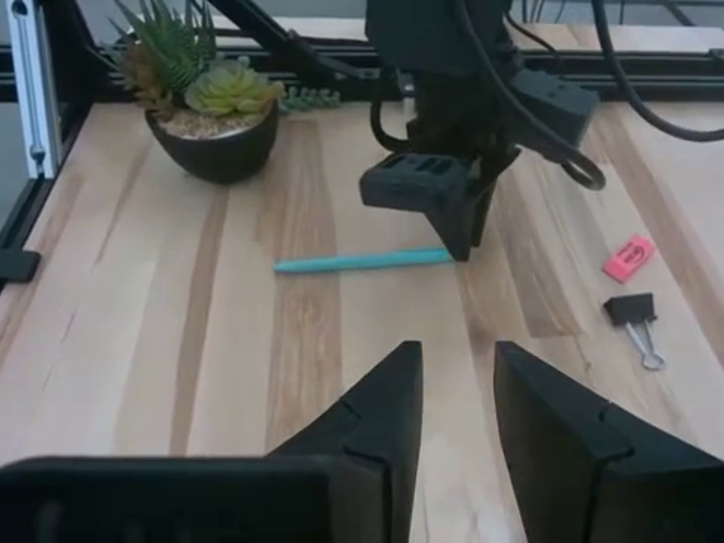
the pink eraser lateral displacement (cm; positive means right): 16.6
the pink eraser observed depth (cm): 39.1
